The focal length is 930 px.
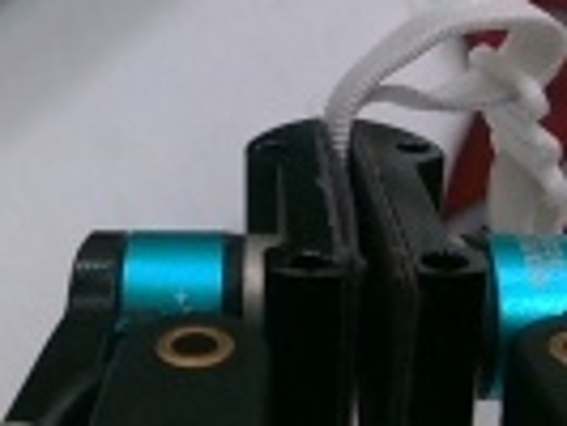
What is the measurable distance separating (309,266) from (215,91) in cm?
14.2

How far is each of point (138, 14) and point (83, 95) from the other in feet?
0.088

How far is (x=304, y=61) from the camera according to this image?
22.6cm

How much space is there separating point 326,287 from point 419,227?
12mm

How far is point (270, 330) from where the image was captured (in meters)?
0.084

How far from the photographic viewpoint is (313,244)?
0.089m

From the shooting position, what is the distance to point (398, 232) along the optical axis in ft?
0.294

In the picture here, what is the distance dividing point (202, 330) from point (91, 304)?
0.62 inches

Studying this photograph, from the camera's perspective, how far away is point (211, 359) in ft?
0.236

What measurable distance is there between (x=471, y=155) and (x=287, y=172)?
108 mm

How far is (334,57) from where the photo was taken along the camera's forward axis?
226 millimetres

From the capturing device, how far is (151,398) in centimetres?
6.7

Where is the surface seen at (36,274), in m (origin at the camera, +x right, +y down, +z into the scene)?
(-0.055, 0.014, 0.204)

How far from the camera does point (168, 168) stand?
214 mm

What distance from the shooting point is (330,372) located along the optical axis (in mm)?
84

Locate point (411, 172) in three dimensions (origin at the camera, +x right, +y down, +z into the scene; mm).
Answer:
(15, -5, 107)

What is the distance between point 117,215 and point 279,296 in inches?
5.18

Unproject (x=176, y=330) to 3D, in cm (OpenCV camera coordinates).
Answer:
(-0.9, 0.9, 7.5)
